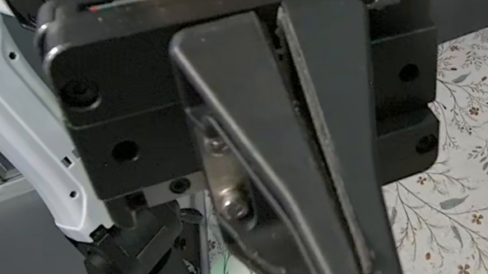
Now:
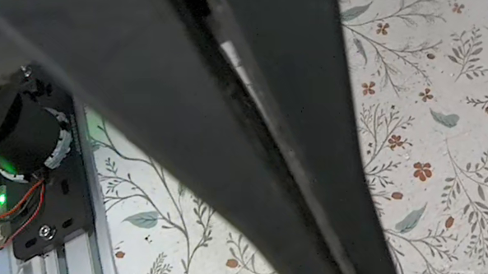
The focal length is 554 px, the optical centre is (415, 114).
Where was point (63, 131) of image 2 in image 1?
out of view
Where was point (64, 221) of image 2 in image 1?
out of view
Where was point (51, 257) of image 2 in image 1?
out of view
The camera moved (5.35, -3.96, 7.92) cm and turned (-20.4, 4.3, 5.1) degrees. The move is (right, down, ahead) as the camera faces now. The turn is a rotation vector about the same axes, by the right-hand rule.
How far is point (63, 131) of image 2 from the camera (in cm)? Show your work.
In image 1: out of view, so can't triangulate
Depth by eye ≈ 52.8 cm
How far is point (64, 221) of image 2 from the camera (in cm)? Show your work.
In image 1: out of view, so can't triangulate
Depth by eye ≈ 49.4 cm
